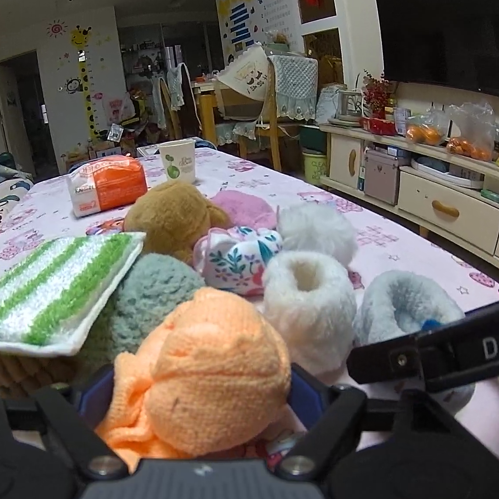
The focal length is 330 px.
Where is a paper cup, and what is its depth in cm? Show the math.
Location: (177, 161)
Opposite edges: (161, 161), (195, 160)
Apparent span = sqrt((195 - 161)^2 + (161 - 160)^2) = 34 px
Physical span ≈ 5.5 cm
Depth = focal length * physical span / apparent span = 330 * 5.5 / 34 = 53.4 cm
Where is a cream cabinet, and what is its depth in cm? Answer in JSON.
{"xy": [446, 204], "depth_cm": 91.1}
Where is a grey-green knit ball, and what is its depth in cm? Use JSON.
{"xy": [152, 292], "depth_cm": 16.5}
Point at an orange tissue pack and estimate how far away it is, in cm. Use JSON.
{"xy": [108, 185], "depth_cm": 43.6}
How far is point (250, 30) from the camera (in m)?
1.964
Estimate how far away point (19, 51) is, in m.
2.433
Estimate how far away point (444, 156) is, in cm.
85.0
